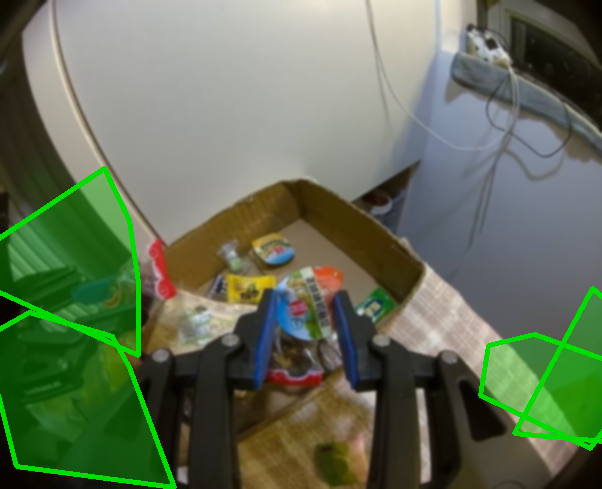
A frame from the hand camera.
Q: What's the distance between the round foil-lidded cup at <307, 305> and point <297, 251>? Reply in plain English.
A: As the crow flies, the round foil-lidded cup at <307, 305> to point <297, 251> is 11.9 cm.
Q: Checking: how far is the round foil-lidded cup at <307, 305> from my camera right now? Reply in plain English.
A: From where the picture was taken, the round foil-lidded cup at <307, 305> is about 12.8 cm away.
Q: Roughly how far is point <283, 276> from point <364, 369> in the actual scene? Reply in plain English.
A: Going straight from point <283, 276> to point <364, 369> covers 16.8 cm.
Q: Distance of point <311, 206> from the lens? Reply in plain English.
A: From where the picture was taken, point <311, 206> is about 24.6 cm away.
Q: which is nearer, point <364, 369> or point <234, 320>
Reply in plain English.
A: When point <364, 369> and point <234, 320> are compared by distance to the camera, the closer is point <364, 369>.
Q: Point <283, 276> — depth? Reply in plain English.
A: The estimated depth of point <283, 276> from the camera is 22.8 cm.
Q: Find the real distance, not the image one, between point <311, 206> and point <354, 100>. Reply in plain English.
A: Point <311, 206> and point <354, 100> are 20.6 cm apart.
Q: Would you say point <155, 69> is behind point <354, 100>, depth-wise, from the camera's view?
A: no
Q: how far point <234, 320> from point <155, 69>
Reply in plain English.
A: Point <155, 69> lies at a distance from point <234, 320> of about 24.3 cm.
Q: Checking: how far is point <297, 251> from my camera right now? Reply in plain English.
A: The image puts point <297, 251> at a depth of 24.3 cm.
